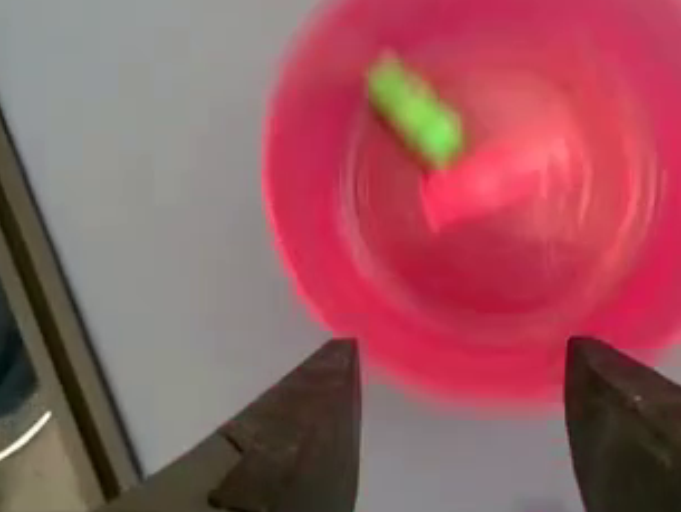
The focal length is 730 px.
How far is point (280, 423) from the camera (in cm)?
7.5
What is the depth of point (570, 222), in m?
0.214
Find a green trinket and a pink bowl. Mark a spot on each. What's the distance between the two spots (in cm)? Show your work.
Green trinket: pixel (414, 108), depth ~ 20.3 cm
Pink bowl: pixel (505, 162), depth ~ 21.5 cm
Offset in the image plane ~ 3.0 cm
Depth offset = 21.5 - 20.3 = 1.2 cm
Total distance = sqrt(offset in the image plane**2 + depth offset**2) = sqrt(3.0**2 + 1.2**2) = 3.2 cm
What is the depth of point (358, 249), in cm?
21.9
